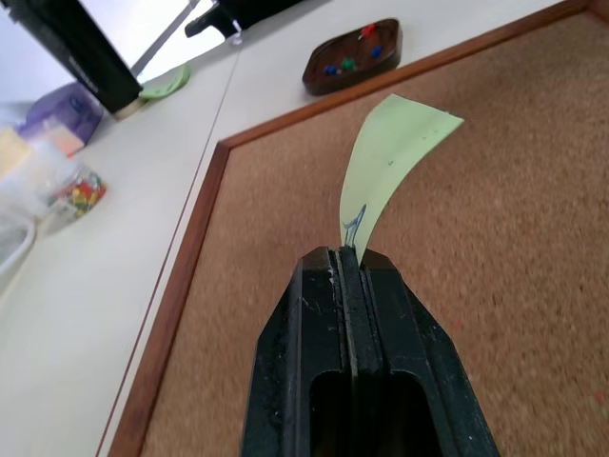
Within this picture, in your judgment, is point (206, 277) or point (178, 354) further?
point (206, 277)

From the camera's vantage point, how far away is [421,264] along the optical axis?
165mm

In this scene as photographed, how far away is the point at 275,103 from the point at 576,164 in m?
0.271

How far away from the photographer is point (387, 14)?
39.2 cm

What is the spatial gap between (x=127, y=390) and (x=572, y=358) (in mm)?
208

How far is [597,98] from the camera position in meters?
0.181

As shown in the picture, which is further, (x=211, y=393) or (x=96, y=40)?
(x=96, y=40)

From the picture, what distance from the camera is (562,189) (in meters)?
0.157

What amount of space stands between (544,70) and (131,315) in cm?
29.5

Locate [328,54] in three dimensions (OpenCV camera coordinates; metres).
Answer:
(0.025, -0.173, 0.367)

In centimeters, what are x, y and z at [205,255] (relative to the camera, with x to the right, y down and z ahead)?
(-6.3, 1.6, 24.2)

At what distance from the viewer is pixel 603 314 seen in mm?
121

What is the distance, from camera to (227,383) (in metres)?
0.171

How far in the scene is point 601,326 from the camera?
0.392 feet

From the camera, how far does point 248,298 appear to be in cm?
20.0

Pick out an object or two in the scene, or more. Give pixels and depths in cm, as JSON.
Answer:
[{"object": "green note", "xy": [389, 166], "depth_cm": 9.1}, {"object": "cork board", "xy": [495, 287], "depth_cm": 14.4}]

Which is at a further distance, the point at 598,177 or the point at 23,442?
the point at 23,442

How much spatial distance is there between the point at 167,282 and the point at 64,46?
0.457m
